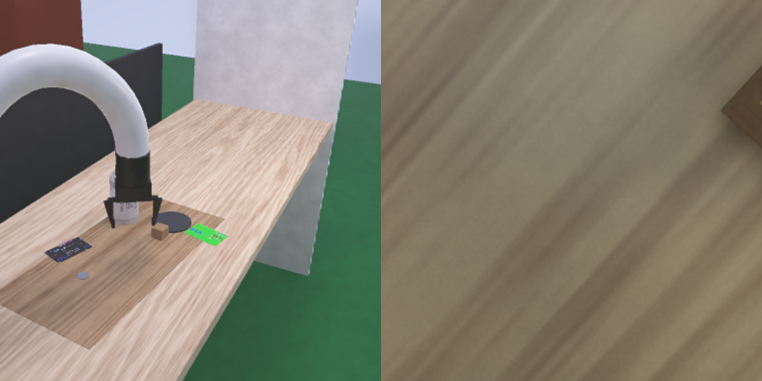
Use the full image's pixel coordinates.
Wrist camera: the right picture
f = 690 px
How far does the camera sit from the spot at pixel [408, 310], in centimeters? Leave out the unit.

15.6

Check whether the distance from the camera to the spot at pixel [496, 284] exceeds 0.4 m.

No

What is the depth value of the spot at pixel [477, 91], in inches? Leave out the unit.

6.1

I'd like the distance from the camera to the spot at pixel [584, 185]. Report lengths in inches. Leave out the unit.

6.2

